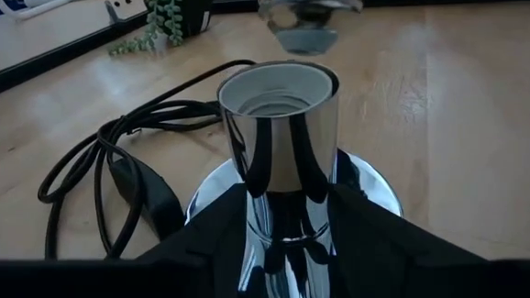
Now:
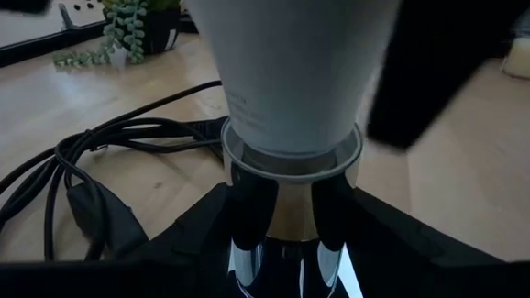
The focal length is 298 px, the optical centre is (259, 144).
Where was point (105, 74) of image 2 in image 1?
[151, 58]
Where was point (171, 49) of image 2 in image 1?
[206, 30]
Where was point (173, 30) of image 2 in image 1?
[207, 12]
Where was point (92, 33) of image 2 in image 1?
[135, 24]
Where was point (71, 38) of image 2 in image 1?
[118, 31]
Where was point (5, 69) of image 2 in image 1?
[70, 62]
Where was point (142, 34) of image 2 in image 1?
[180, 18]
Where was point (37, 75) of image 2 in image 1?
[96, 64]
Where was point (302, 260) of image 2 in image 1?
moved
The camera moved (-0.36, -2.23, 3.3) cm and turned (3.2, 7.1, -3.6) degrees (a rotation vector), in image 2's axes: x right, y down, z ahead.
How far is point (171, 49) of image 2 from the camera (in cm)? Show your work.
In image 1: (206, 30)
Lens distortion: small
With the camera's turn undone = (206, 30) rotated by (-3.2, -7.1, 3.6) degrees = (175, 41)
Shift in y = 41 − 49 = -8 px, too small to triangulate
Estimated depth ≈ 42.4 cm
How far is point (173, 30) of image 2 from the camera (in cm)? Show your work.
In image 1: (207, 12)
Lens distortion: small
With the camera's turn undone = (207, 12) rotated by (-3.2, -7.1, 3.6) degrees = (178, 24)
Shift in y = 24 − 30 = -6 px, too small to triangulate
Estimated depth ≈ 39.8 cm
